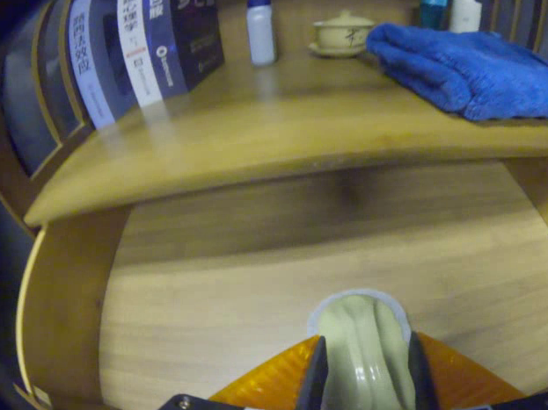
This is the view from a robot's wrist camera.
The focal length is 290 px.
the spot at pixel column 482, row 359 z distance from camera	0.146 m
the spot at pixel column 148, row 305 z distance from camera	0.260 m
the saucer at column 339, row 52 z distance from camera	0.310 m
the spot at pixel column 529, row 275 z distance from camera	0.179 m
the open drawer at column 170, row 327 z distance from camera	0.237 m
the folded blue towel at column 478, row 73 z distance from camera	0.138 m
